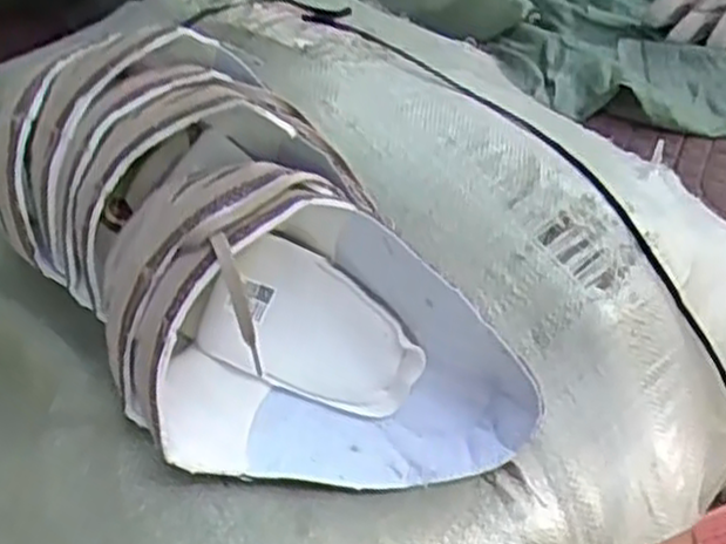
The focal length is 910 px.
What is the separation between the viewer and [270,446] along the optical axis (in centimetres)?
54.8

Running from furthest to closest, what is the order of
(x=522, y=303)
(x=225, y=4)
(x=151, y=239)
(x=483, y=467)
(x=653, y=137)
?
(x=653, y=137)
(x=225, y=4)
(x=522, y=303)
(x=483, y=467)
(x=151, y=239)

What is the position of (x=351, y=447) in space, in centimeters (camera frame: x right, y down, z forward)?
(-0.7, 10.8, 56.1)

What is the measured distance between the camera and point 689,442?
650 mm

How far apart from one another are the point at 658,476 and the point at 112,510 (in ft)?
1.151

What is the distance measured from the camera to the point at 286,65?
743 millimetres

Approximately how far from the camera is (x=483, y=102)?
0.790 meters

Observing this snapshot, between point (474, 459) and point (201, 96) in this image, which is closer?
point (201, 96)

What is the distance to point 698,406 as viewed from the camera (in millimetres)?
668

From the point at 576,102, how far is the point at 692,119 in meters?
0.178

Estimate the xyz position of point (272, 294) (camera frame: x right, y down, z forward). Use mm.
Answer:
(-54, 14, 548)

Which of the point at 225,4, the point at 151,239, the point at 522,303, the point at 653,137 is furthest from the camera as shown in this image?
the point at 653,137

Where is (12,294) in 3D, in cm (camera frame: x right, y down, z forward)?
(-24.2, 1.6, 64.3)

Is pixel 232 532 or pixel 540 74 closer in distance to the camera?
pixel 232 532

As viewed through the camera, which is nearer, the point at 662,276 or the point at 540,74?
the point at 662,276

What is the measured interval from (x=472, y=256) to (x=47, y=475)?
0.314m

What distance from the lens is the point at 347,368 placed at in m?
0.560

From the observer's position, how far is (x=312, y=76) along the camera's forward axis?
2.390 feet

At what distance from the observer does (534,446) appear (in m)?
0.581

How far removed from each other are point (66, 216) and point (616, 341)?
0.369 meters

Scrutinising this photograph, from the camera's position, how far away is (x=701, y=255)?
71.5cm

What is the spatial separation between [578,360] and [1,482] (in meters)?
0.377

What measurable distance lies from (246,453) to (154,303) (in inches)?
4.39
